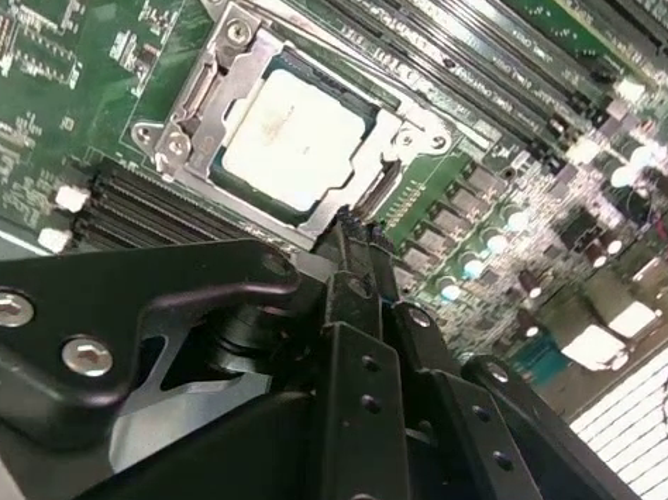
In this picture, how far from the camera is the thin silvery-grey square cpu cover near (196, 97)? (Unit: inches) 7.6in
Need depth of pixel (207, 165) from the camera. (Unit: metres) 0.206m
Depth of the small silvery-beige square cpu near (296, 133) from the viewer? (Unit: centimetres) 20.0cm
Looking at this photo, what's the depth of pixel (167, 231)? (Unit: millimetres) 226mm
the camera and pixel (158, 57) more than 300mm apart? no
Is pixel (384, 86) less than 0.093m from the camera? no
